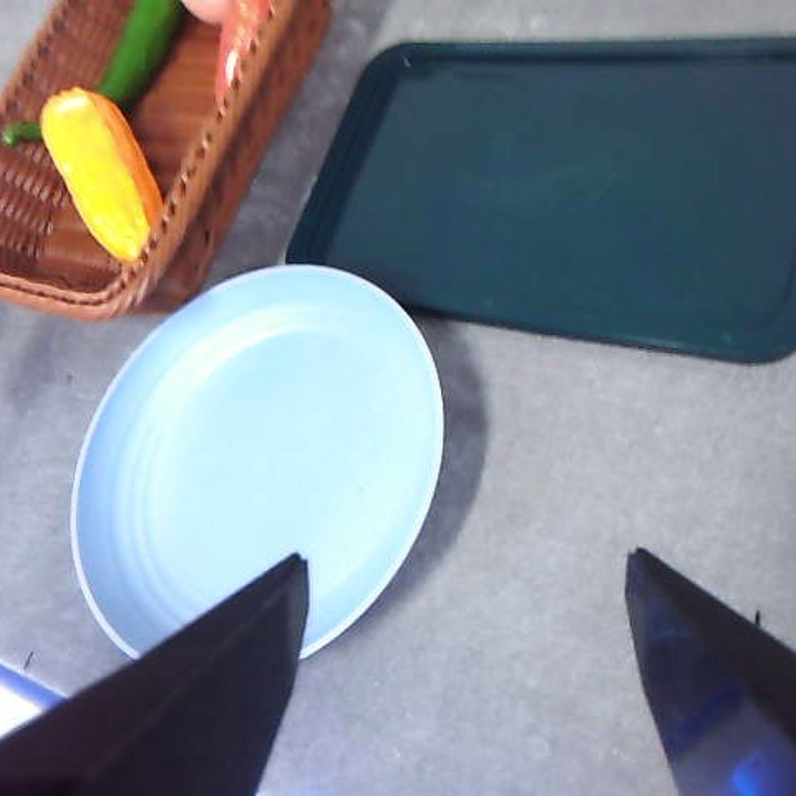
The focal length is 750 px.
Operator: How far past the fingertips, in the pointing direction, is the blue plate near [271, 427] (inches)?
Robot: 9.6in
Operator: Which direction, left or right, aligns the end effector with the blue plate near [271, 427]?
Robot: left
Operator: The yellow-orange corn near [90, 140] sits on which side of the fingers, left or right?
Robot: left
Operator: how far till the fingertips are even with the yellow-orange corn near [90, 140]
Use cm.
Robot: 34.5cm
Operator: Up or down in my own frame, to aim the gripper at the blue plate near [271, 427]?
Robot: down
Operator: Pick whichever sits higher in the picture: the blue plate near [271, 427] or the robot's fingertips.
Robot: the blue plate near [271, 427]
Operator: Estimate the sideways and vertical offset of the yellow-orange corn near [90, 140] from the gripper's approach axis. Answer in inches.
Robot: left: 8.4in, up: 2.1in
